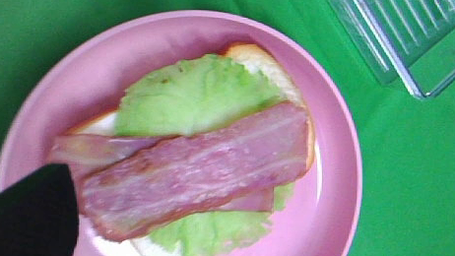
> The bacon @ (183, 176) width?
4.5 cm.
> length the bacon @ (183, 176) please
13.1 cm.
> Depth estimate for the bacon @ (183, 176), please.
27.8 cm.
